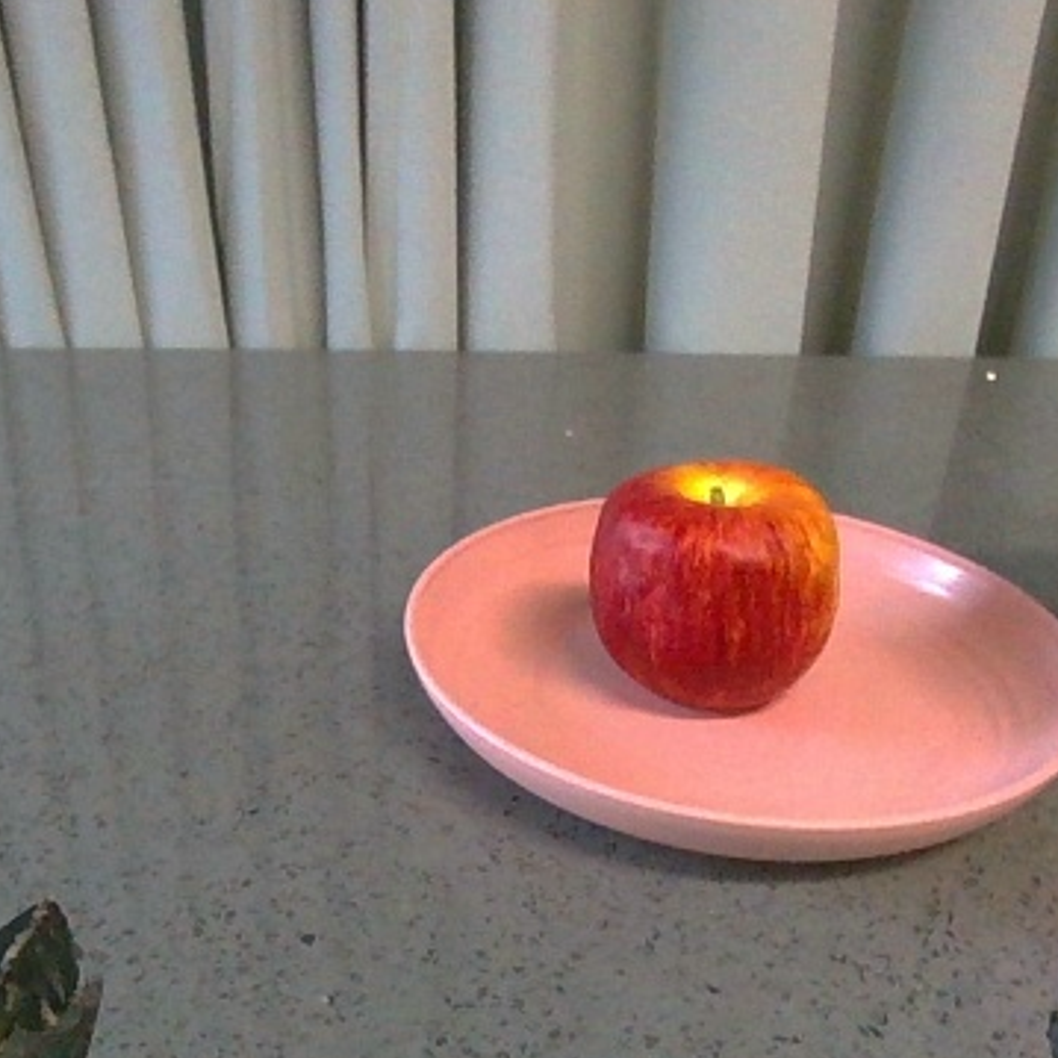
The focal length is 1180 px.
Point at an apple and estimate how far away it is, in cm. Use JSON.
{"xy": [711, 552], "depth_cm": 30.9}
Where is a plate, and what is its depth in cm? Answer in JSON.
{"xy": [947, 699], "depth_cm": 35.1}
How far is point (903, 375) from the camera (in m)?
0.68
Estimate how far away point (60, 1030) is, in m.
0.09
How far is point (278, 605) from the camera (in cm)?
41.7
